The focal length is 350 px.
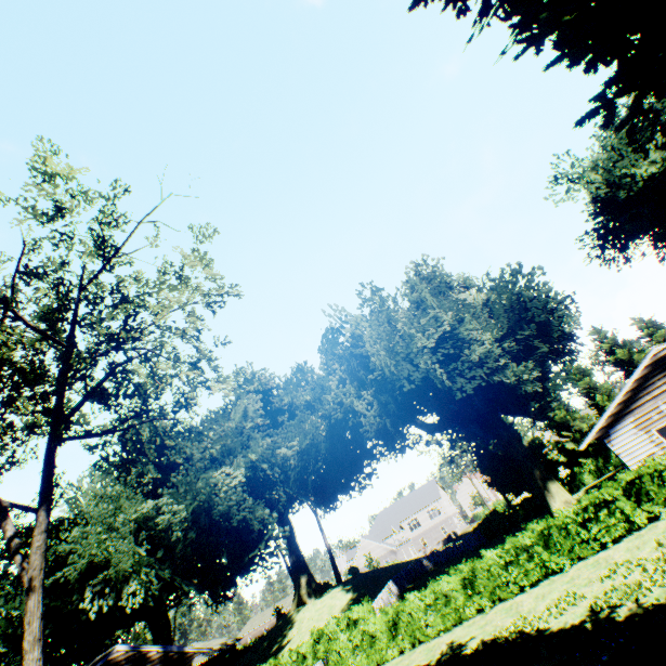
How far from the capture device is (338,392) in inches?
1203

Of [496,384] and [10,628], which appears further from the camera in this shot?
[10,628]

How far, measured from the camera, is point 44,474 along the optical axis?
43.3 feet

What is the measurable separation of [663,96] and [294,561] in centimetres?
5032

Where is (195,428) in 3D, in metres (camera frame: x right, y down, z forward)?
(-15.25, 10.60, 38.39)

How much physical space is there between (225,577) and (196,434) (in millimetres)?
20399

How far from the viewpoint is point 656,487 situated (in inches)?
587

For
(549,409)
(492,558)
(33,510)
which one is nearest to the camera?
(33,510)

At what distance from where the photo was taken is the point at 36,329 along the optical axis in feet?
43.8

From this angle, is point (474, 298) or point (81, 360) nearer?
point (81, 360)

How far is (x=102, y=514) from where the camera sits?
29.0 m

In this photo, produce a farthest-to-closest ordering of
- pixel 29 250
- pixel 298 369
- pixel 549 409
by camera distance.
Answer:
pixel 298 369 → pixel 549 409 → pixel 29 250

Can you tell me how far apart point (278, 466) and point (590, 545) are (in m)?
34.3

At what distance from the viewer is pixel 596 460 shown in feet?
126

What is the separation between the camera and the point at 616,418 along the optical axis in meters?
19.3

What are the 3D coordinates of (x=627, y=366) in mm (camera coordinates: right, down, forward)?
(35479, 4087, 41815)

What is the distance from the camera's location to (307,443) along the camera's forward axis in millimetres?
39127

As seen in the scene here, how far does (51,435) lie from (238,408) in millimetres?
25526

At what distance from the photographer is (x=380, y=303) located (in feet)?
131

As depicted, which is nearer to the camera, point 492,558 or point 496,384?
point 492,558

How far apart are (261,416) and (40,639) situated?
36.1 meters

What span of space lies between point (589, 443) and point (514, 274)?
26147 mm

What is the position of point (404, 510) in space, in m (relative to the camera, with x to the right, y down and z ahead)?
(15.74, 39.22, 76.42)
